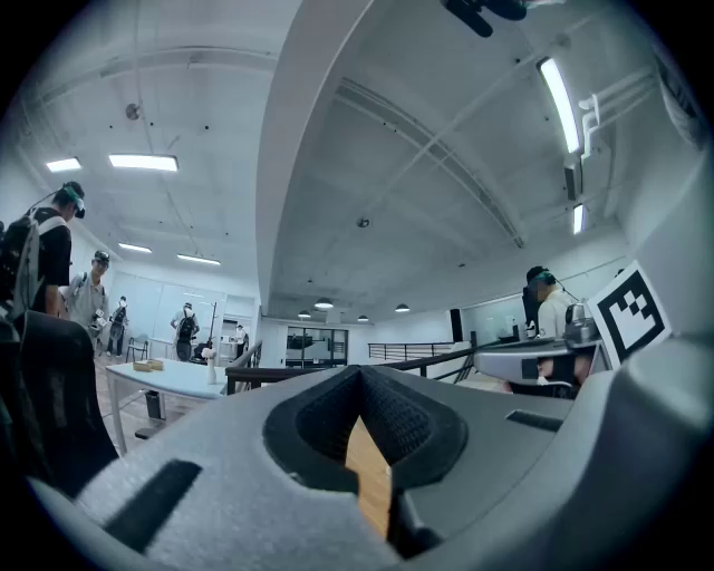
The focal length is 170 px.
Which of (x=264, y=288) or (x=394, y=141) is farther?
(x=264, y=288)

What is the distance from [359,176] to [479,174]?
1.903m

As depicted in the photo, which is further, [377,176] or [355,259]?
[355,259]

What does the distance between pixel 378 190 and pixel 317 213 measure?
4.174 ft

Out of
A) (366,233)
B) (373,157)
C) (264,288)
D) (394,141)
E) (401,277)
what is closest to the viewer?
(394,141)

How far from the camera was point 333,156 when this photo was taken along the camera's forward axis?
6.819 ft

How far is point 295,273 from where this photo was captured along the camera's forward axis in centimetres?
547.9

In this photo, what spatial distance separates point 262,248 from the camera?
5.813ft

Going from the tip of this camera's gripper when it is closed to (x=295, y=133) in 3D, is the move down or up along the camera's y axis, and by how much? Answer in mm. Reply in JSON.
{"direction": "up", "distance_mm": 833}

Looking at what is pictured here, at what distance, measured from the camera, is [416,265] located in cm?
512.5

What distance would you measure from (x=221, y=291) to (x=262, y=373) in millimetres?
4949

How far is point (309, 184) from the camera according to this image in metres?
2.523

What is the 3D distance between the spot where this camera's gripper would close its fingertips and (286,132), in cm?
107.5

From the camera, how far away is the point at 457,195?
8.648 feet

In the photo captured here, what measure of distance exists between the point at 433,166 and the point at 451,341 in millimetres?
5563

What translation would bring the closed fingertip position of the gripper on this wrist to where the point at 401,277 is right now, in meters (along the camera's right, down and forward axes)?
(1.524, -0.243, 5.698)

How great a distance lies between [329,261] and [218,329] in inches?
152.87

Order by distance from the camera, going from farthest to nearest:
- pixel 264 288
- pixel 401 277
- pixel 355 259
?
pixel 401 277
pixel 355 259
pixel 264 288

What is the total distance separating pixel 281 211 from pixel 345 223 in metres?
2.312

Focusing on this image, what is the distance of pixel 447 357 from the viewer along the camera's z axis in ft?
5.530

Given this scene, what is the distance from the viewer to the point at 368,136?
1800 millimetres

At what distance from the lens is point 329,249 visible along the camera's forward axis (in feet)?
14.026

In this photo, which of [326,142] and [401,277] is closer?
[326,142]

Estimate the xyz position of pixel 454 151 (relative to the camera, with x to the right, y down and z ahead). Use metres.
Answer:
(1.315, -1.783, 1.753)

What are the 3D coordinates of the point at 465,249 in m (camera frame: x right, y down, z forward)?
(3.043, -0.936, 4.228)

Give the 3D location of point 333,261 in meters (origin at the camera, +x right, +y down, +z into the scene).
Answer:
(-0.706, -0.609, 4.827)

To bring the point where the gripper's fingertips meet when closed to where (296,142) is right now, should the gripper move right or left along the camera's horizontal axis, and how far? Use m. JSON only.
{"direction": "left", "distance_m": 0.340}
